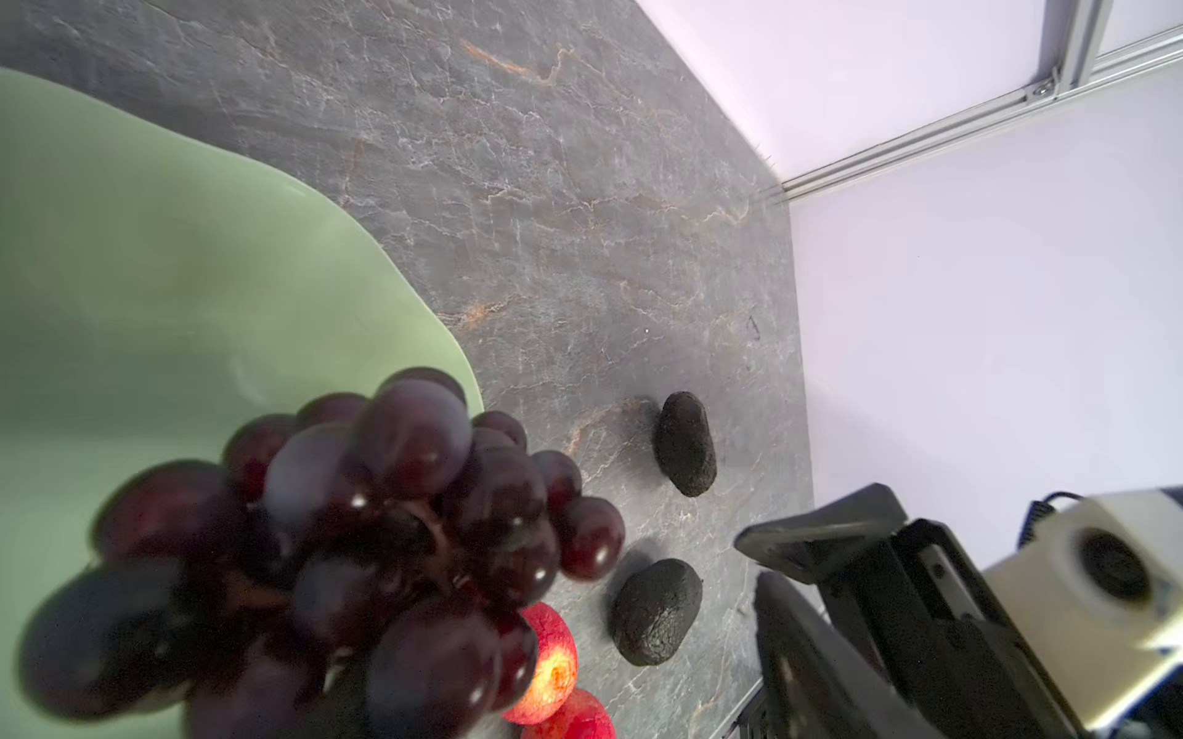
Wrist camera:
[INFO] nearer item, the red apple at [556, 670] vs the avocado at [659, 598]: the red apple
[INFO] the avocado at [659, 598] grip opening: 5.5 cm
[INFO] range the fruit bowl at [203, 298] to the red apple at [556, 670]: 21.7 cm
